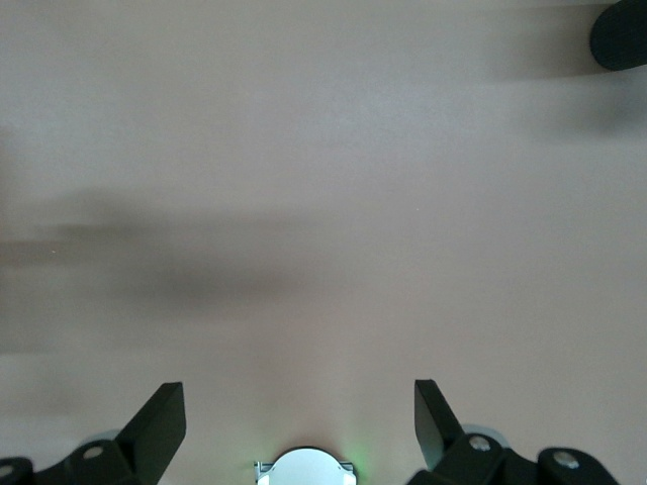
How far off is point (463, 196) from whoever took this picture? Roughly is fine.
0.64 meters

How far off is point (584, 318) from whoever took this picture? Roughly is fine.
0.69 meters

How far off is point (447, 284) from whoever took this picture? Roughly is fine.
0.68 meters

